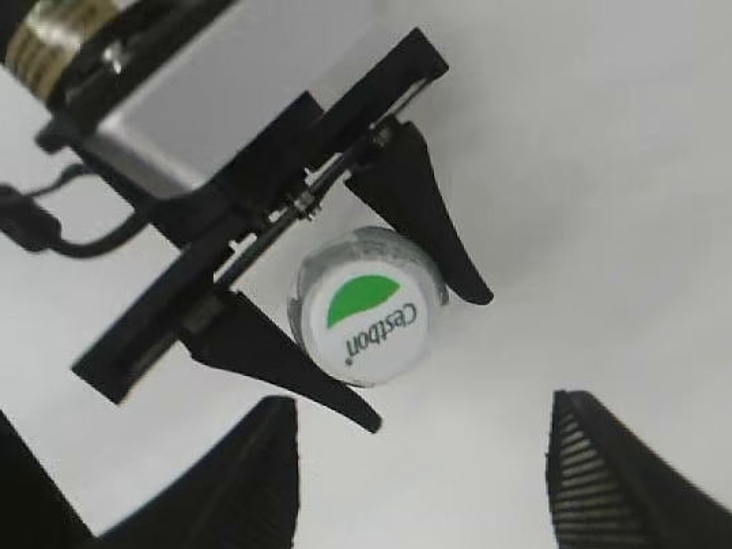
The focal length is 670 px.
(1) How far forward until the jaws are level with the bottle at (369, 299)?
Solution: 5.4 centimetres
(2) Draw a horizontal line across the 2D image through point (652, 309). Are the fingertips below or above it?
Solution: Below
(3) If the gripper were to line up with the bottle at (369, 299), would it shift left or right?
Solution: Left
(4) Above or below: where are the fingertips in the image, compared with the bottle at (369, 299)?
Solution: Below
